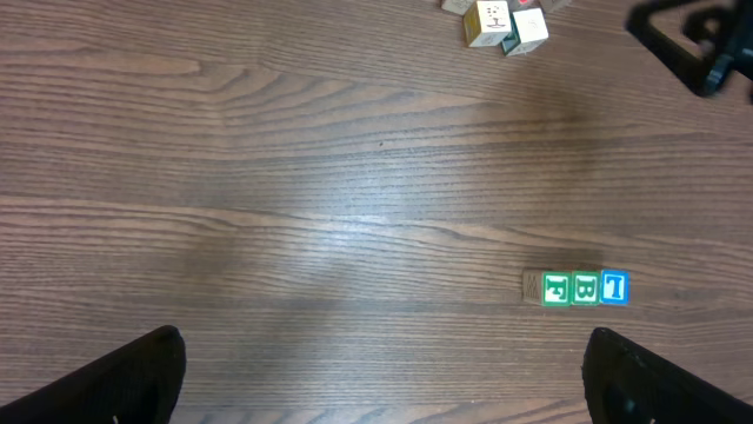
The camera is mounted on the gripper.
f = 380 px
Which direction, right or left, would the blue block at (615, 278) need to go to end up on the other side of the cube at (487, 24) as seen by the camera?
left
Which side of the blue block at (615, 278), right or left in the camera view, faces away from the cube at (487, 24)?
right
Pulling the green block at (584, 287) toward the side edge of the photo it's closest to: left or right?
right
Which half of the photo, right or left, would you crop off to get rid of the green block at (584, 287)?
right
